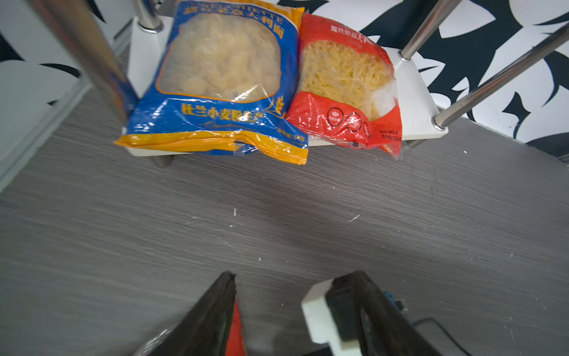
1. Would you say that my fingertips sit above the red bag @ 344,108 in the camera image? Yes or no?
No.
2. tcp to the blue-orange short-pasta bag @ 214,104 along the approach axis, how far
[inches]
Estimated 5 in.
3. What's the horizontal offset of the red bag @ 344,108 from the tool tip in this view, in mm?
It's 69 mm right.
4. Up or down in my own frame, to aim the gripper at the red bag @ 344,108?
It's up.
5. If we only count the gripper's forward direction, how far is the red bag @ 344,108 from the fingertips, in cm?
Around 19 cm forward.
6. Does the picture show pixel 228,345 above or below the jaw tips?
In the picture, pixel 228,345 is below the jaw tips.
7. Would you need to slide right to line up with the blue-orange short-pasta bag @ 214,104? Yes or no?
no
